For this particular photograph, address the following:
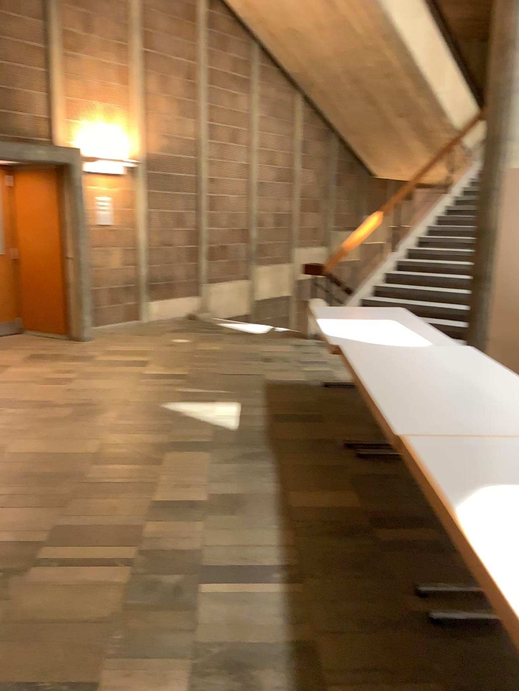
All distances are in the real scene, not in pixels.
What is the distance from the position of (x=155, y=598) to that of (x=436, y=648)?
1.10 metres

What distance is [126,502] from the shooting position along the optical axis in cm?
336

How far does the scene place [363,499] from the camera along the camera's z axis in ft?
11.3

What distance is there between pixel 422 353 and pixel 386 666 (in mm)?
2001

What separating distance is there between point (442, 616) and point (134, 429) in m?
2.63

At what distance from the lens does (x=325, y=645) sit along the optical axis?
228 centimetres

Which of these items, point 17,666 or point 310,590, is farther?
point 310,590

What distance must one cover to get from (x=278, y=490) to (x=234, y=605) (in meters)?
1.09

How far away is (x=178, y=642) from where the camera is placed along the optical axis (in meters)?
2.27

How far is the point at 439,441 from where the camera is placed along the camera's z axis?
7.50 ft

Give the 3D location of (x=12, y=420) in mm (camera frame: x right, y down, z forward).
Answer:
(-1831, 559, 4590)

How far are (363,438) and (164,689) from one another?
2591mm

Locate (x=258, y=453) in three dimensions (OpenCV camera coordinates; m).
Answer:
(-0.01, 0.71, 4.10)

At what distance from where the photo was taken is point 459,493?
6.04 feet

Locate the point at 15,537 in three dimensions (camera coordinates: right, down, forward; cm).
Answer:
(-117, 92, 297)

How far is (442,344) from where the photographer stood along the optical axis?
4.14 metres

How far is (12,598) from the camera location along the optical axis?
2502mm

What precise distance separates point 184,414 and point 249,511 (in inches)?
64.2

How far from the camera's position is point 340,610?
2.48m
